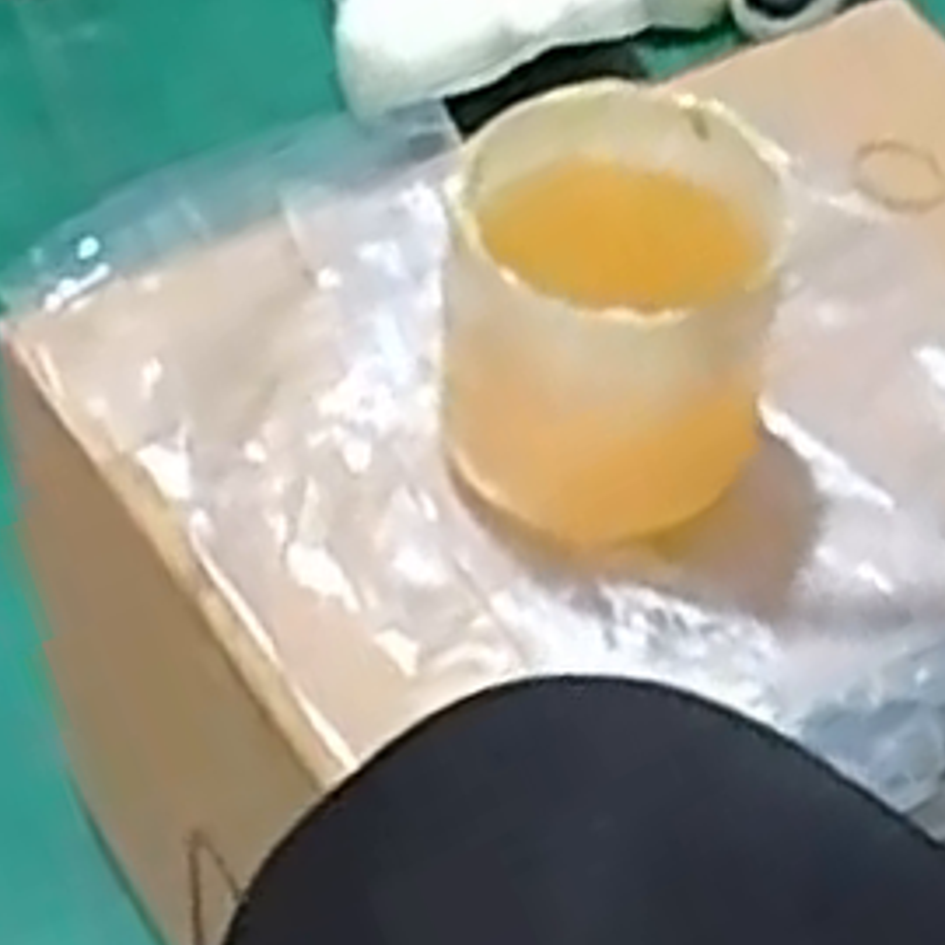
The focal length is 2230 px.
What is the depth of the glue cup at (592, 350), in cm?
62.9
